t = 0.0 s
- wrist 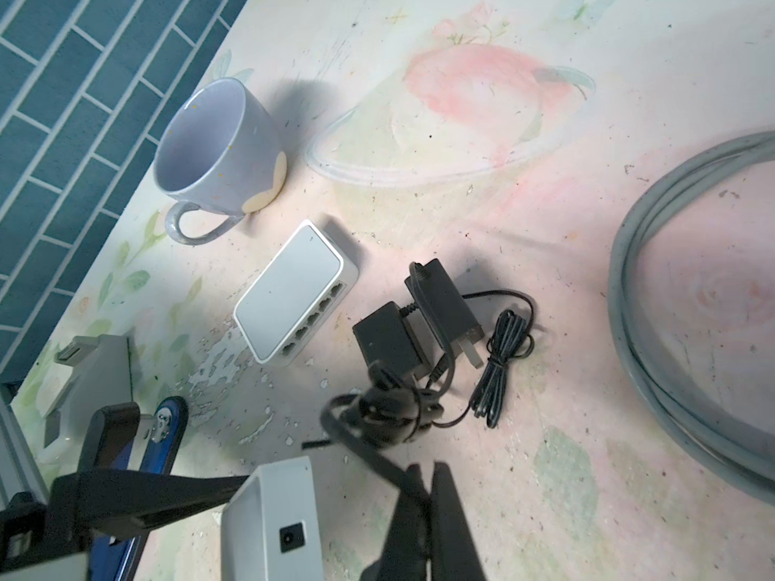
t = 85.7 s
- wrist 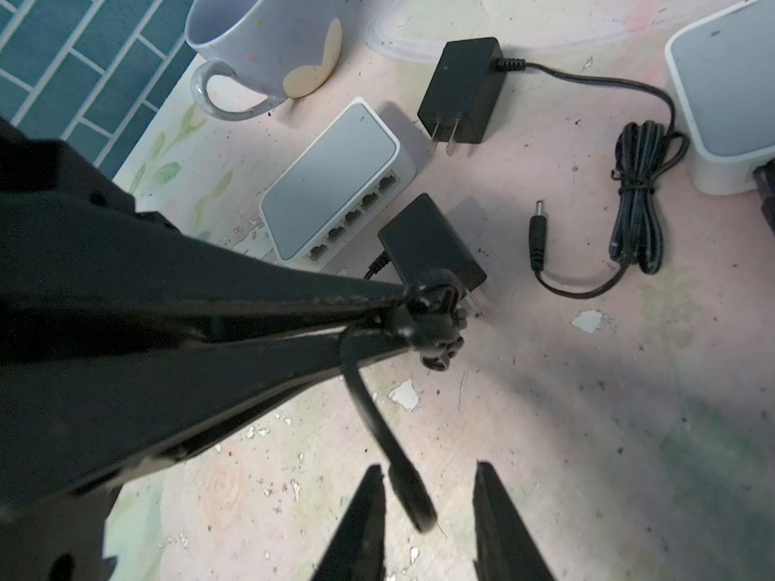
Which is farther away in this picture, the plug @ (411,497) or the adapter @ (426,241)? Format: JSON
{"value": "adapter"}
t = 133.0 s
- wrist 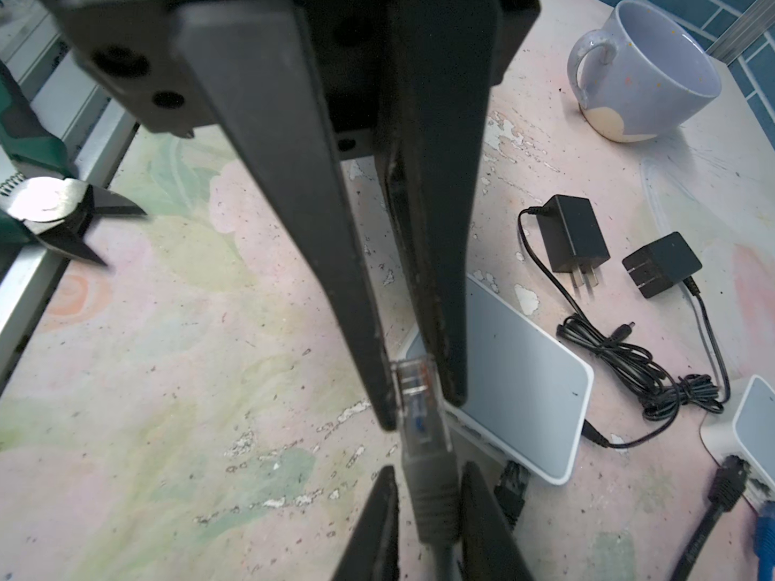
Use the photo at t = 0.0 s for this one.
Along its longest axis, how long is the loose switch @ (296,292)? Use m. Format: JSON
{"value_m": 0.107}
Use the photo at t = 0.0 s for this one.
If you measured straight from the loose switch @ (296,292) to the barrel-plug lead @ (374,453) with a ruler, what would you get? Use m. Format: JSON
{"value_m": 0.229}
